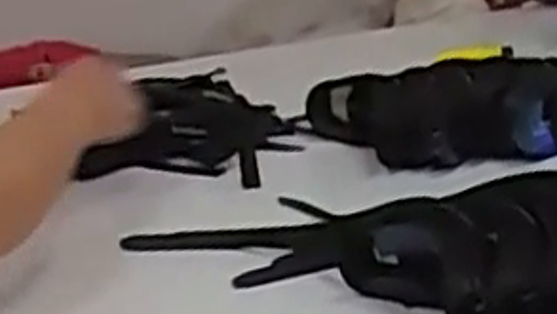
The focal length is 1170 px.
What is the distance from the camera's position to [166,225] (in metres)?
0.93

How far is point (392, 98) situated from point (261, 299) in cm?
27.8

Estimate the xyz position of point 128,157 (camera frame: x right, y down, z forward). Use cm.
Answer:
(-14.0, 0.0, 111.2)

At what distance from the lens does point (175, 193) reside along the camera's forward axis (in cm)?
106.8

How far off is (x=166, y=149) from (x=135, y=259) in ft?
0.80

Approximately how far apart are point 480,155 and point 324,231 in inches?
8.52

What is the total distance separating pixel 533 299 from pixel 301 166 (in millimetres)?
494

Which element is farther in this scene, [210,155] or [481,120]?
[210,155]

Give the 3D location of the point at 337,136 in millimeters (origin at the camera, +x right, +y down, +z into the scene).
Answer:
(56, -20, 1119)

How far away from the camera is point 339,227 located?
850 millimetres

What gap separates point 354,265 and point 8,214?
23.3 cm

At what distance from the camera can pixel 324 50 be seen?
156.3 centimetres

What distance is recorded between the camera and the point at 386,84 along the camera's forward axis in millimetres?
1042

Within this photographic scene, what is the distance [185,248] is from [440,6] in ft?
2.16

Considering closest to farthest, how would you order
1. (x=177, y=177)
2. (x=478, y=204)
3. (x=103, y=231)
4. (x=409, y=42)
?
(x=478, y=204), (x=103, y=231), (x=177, y=177), (x=409, y=42)

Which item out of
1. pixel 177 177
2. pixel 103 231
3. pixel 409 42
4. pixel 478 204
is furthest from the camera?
pixel 409 42

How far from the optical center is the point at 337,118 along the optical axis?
109.5 centimetres

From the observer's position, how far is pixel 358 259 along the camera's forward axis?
0.82 meters

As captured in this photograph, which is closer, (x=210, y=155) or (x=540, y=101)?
(x=540, y=101)

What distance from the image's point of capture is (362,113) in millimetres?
1064

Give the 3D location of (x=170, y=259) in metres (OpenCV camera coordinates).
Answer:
(-0.083, 0.079, 0.911)

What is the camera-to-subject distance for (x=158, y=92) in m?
1.24

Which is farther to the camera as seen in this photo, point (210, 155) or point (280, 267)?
point (210, 155)
